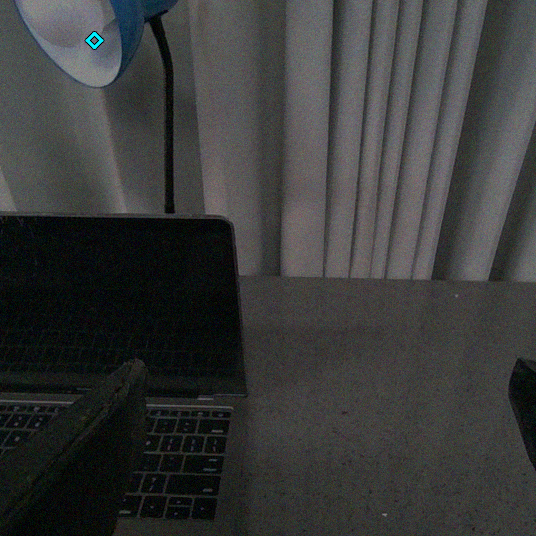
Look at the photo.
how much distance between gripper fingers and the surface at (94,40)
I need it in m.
0.371m
